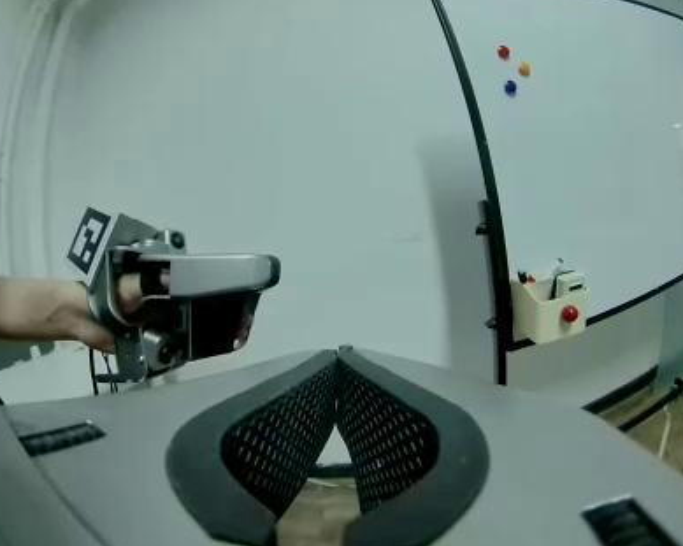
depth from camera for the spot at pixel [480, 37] 38.1 cm
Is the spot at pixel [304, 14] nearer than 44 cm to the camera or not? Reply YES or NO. NO
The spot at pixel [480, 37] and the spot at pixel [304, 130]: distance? 68.0 cm
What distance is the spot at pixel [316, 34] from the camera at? 82.3 cm
